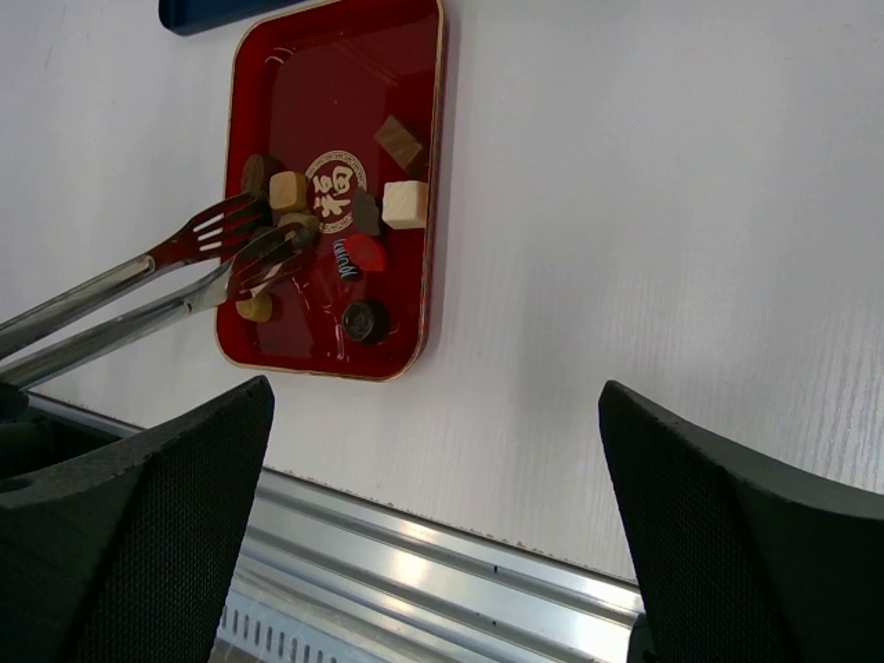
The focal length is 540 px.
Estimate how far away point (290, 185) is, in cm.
36.1
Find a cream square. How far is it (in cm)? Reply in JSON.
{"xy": [405, 203], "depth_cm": 31.6}
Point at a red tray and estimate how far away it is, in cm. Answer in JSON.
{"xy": [415, 83], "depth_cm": 33.4}
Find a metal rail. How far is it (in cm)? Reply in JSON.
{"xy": [456, 567], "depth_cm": 31.0}
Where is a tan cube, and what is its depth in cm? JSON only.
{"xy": [287, 189], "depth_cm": 36.2}
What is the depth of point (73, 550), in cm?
7.0
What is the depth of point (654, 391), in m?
0.266
